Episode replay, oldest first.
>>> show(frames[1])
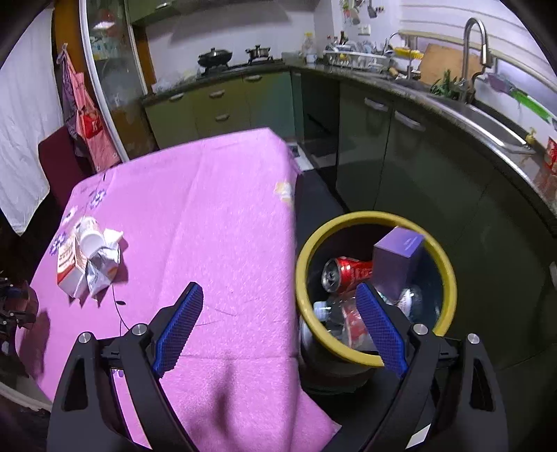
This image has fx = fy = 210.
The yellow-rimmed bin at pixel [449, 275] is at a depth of 22.7 cm.
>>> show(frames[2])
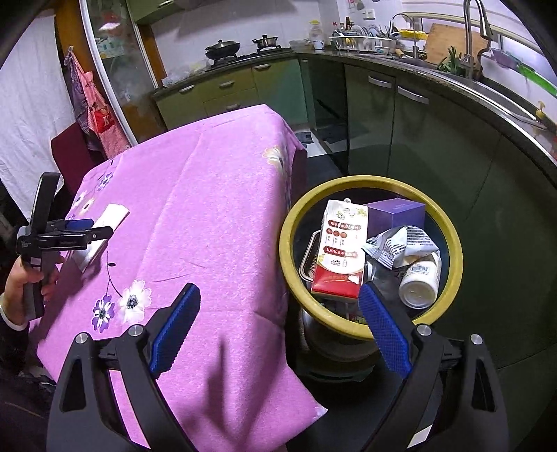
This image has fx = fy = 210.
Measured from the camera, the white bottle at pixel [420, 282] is 18.1 cm away.
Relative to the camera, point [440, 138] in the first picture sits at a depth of 39.7 cm.
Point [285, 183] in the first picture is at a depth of 32.3 cm.
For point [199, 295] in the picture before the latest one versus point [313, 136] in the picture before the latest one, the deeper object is point [313, 136] in the picture before the latest one.
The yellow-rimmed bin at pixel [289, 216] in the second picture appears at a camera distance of 27.2 cm.
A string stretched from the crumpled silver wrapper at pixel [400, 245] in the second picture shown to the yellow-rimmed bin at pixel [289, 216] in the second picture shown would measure 14.0 cm.
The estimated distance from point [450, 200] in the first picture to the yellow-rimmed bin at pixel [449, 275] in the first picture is 32.2 cm.
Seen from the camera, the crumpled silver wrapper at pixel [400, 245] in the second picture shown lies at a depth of 18.9 cm.
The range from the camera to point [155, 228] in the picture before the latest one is 28.4 cm.
